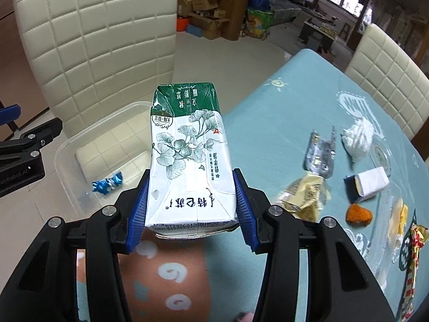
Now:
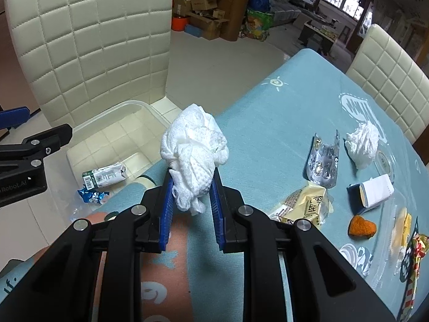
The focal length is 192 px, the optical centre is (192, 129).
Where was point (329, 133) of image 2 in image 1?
[327, 130]
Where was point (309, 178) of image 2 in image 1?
[308, 169]
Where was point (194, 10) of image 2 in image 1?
[195, 10]
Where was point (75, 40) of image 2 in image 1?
[84, 44]
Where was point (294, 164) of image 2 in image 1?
[295, 158]
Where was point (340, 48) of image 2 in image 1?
[340, 45]
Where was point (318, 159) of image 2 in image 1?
[317, 152]
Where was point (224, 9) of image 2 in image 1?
[225, 9]
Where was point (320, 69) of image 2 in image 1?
[319, 69]
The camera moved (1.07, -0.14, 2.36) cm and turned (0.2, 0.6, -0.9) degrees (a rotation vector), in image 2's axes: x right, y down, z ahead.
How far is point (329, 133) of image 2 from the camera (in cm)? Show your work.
Same point in image 1: (327, 130)
Lens distortion: too large to triangulate
Depth ≈ 22.4 cm
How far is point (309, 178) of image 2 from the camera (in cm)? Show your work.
Same point in image 1: (308, 169)
Lens distortion: too large to triangulate
Depth ≈ 17.1 cm
